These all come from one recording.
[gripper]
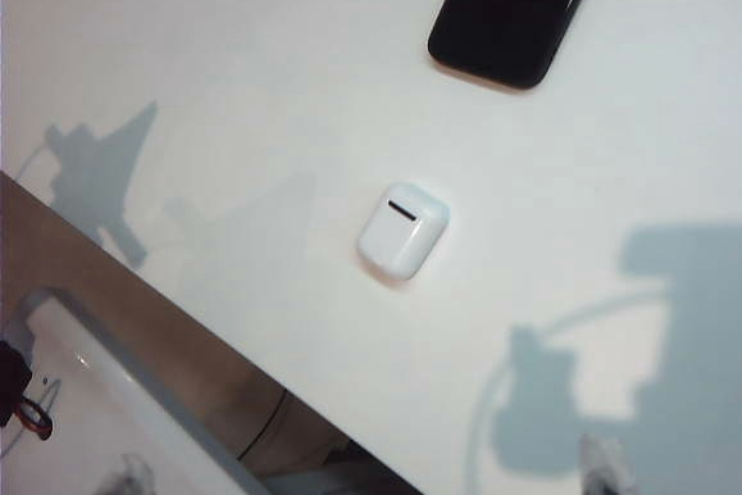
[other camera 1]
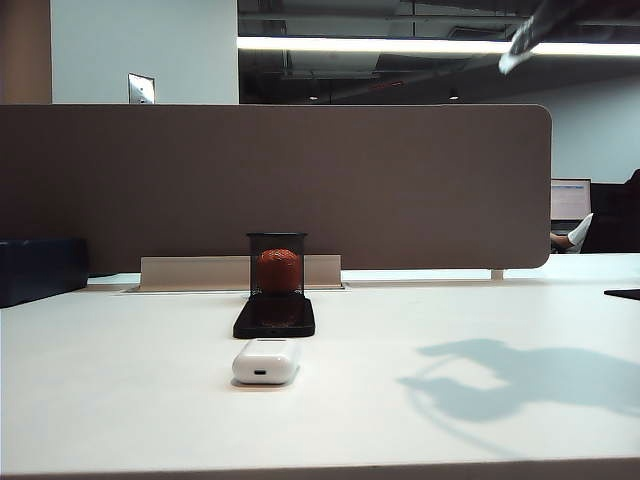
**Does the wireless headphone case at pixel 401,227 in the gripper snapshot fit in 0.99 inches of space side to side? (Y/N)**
N

